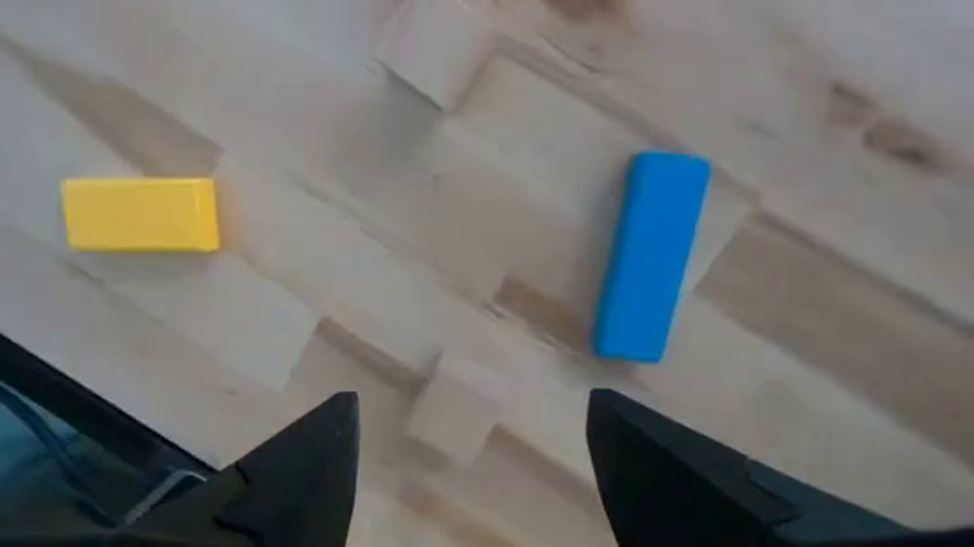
whats the distance to the plain light wood cube at 463,399 from the gripper fingers
Give it in cm. Roughly is fine. Digits only.

13

Q: lateral offset of the blue block at 669,175 from the end effector's fingertips. Give it in cm. Roughly is fine. Digits only. Use signs: + is right.

+8

In the wrist camera image, does the gripper need to move up or down to point straight at the yellow block at 130,215?

up

